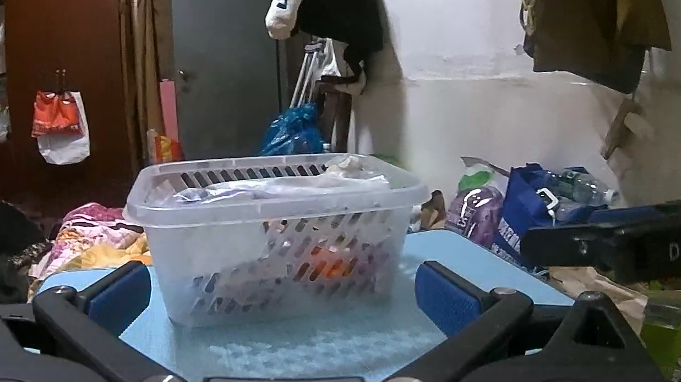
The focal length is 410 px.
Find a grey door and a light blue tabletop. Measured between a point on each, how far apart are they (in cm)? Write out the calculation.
Grey door: pixel (221, 45), depth ≈ 277.9 cm
Light blue tabletop: pixel (298, 337), depth ≈ 36.9 cm
Difference in the image plane ≈ 114.9 cm
Depth difference = 277.9 - 36.9 = 241.0 cm
Distance = √(difference in the image plane² + depth difference²) = √(114.9² + 241.0²) = 267.0 cm
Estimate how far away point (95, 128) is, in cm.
236.2
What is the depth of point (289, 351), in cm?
34.7
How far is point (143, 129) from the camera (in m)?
2.69
